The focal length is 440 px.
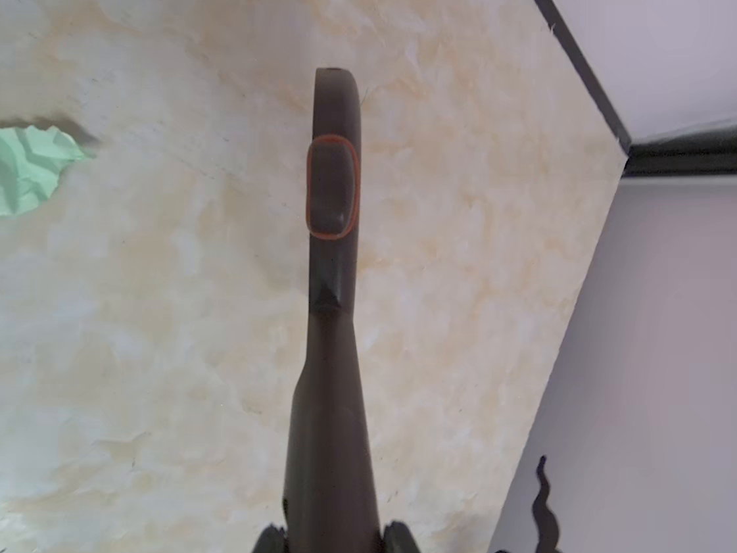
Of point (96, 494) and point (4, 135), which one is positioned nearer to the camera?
point (4, 135)

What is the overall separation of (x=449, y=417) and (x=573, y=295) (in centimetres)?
21.8

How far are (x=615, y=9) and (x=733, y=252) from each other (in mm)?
274

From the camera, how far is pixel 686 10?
43.5 centimetres

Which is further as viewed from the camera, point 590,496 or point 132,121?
point 590,496

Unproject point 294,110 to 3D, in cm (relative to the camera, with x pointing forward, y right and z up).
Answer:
(27.7, -4.7, 9.6)

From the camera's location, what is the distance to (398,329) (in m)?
0.36

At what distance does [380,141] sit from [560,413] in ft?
1.38

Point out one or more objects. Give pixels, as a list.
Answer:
- slim brown handle (333, 331)

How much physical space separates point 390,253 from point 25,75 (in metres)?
0.24

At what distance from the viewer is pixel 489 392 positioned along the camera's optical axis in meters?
0.45

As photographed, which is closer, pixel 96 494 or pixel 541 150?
pixel 96 494

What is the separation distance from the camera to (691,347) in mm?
507

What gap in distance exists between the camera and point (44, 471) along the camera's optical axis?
0.21m

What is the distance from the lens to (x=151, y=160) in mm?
228

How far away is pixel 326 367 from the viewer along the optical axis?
0.12 m

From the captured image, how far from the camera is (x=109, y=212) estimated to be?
0.713 feet

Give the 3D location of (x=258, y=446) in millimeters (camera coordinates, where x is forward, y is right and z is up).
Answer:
(289, -76, -108)
